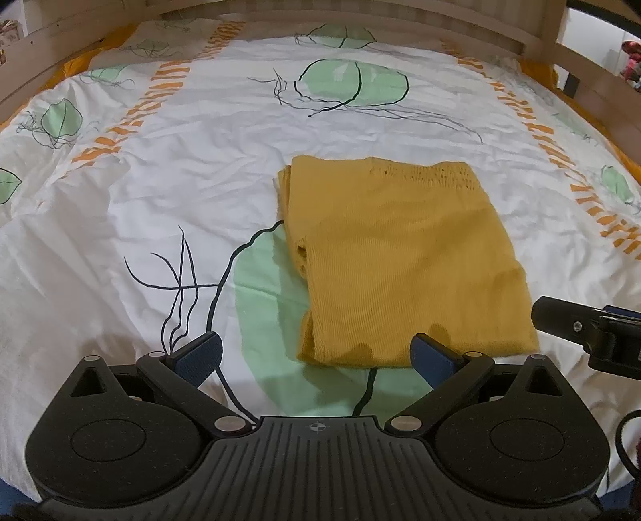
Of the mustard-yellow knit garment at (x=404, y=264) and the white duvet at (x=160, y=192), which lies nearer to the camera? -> The mustard-yellow knit garment.
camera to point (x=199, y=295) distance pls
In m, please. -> Around 0.231 m.
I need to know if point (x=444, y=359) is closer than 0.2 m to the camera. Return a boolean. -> True
